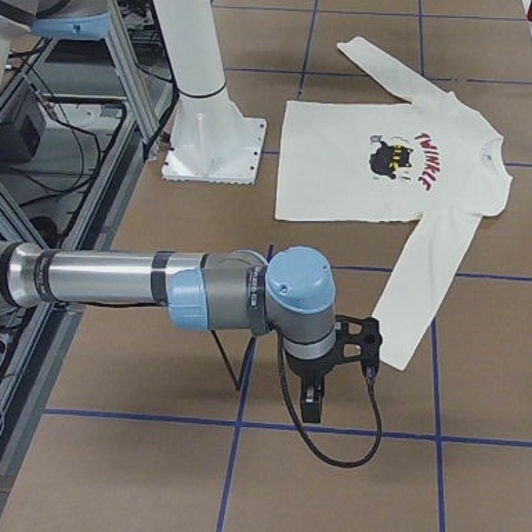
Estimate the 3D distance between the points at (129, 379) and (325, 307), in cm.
66.7
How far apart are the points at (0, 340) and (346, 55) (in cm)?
163.4
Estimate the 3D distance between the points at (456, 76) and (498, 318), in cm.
94.6
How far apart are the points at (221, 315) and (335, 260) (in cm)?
68.7
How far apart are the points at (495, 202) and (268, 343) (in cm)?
71.1
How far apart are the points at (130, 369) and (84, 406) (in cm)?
11.1
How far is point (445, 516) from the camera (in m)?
0.926
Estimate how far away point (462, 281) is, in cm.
122.7
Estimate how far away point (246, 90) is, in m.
1.654
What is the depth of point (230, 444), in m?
1.000
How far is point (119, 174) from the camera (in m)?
2.611
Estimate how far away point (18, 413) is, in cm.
189.4
